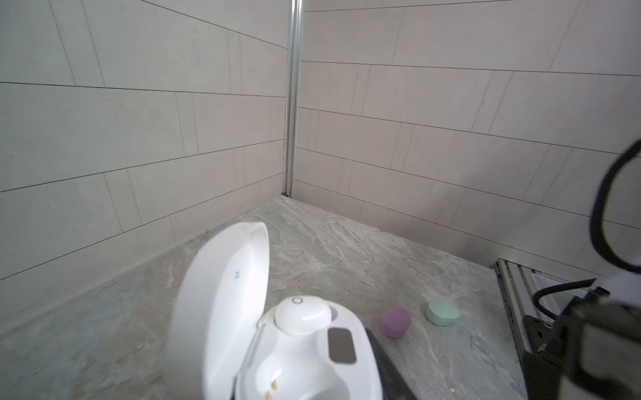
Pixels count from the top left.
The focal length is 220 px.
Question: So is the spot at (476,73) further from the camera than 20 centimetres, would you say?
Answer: Yes

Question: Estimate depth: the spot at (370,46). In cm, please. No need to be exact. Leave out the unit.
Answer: 63

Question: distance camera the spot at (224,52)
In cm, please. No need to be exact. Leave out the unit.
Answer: 54

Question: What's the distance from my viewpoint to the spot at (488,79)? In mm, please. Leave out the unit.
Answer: 532

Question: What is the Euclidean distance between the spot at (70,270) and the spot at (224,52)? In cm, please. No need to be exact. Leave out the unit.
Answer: 54

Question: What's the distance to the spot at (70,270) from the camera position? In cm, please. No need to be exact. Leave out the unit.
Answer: 41

